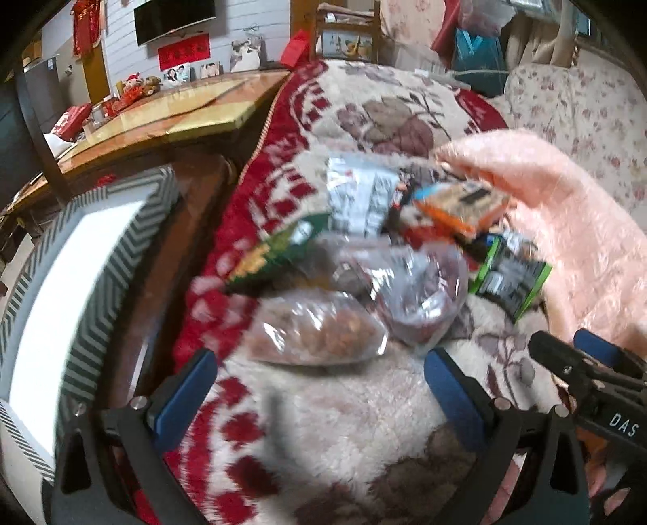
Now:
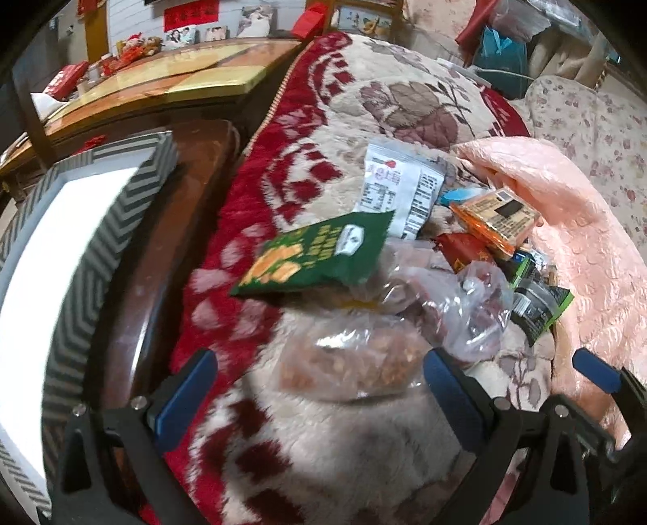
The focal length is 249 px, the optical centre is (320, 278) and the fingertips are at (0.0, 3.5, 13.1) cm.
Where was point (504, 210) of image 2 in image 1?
[469, 199]
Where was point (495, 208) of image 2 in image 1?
[459, 198]
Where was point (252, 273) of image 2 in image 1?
[236, 272]
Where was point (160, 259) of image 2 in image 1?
[166, 272]
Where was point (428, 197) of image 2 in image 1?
[384, 197]
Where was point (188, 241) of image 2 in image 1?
[188, 256]
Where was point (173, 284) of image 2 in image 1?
[177, 292]
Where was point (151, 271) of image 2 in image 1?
[159, 281]
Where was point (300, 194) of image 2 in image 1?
[280, 211]
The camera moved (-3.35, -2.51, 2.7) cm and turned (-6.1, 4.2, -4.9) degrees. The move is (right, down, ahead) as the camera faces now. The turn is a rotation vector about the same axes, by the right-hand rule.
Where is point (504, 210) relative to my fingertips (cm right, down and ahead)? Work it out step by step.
Match in image 1: (469, 199)
Lens distortion: too large to triangulate
Depth by eye ≈ 17.7 cm
Right of the camera ≈ 17.0 cm
Down from the camera ≈ -6.3 cm
Offset = (right, down, depth) - fingertips = (17.0, -6.3, 17.7) - (0.0, 3.5, 13.1) = (17.0, -9.8, 4.6) cm
Between the fingers? no
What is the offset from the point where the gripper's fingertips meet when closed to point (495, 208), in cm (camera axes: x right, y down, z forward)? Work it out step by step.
Match in image 1: (459, 198)
Lens distortion: too large to triangulate
Depth by eye ≈ 17.9 cm
Right of the camera ≈ 15.9 cm
Down from the camera ≈ -6.4 cm
Offset = (right, down, depth) - fingertips = (15.9, -6.4, 17.9) - (0.0, 3.5, 13.1) = (15.9, -9.9, 4.8) cm
Between the fingers? no
